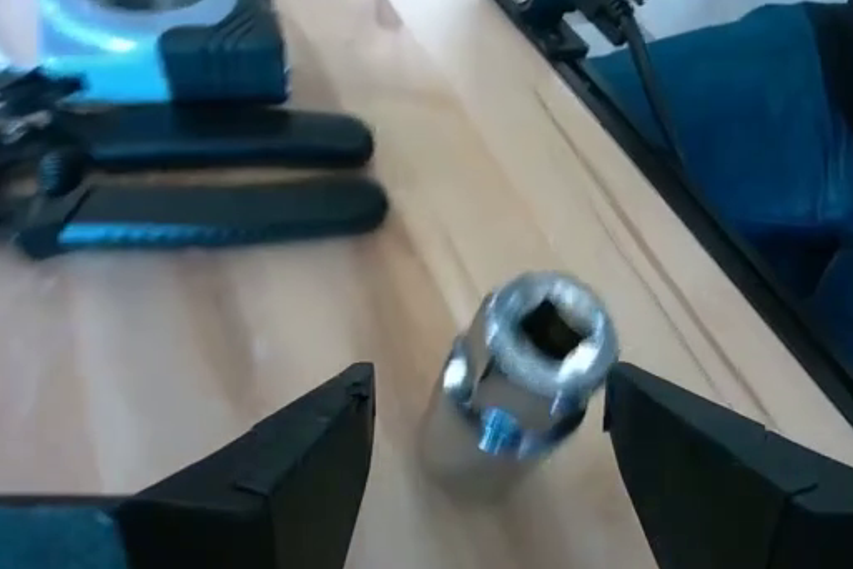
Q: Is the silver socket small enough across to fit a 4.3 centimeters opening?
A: yes
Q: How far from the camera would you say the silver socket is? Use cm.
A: ~8.7 centimeters
